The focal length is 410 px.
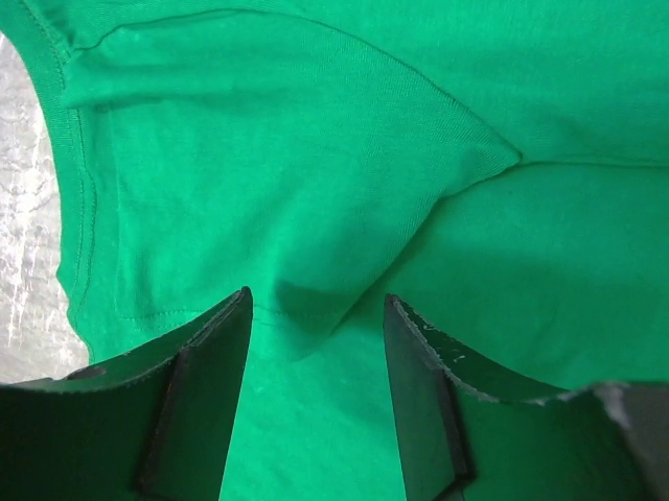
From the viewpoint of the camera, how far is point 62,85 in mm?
198

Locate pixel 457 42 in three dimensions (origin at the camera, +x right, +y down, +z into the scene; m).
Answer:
(0.037, -0.063, 0.121)

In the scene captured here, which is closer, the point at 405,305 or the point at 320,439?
the point at 405,305

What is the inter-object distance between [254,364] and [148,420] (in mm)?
129

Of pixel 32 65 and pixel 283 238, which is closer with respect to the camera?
pixel 283 238

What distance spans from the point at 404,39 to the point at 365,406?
142 mm

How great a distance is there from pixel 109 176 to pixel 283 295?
0.11 m

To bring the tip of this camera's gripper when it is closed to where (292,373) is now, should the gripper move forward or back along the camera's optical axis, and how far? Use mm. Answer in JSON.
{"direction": "forward", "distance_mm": 38}

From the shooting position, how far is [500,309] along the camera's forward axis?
140mm

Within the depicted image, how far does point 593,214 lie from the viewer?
0.12m

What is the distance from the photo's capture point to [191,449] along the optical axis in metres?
0.09

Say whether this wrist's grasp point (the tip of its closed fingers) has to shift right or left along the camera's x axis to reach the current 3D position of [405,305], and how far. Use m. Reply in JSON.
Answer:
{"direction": "right", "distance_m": 0.028}

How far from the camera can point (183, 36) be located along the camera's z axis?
0.526 ft

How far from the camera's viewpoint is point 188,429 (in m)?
0.09

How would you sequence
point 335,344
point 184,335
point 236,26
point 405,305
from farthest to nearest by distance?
point 335,344
point 236,26
point 405,305
point 184,335

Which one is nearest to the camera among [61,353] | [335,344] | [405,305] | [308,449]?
[405,305]

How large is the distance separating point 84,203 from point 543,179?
216mm

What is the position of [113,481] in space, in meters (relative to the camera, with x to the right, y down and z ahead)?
(-0.035, 0.036, 0.064)

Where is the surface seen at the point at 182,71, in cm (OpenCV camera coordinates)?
(-6.1, -7.4, 16.5)

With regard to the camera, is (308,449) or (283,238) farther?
(308,449)

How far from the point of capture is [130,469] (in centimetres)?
6.6

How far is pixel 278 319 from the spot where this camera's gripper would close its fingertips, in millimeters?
32

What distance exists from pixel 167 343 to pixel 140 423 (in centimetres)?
2.9

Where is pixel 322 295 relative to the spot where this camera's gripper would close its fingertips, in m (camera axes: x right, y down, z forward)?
(0.002, -0.001, 0.015)

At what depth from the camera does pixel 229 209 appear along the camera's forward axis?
0.574ft

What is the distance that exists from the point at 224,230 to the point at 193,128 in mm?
44

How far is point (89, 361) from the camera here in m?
0.25
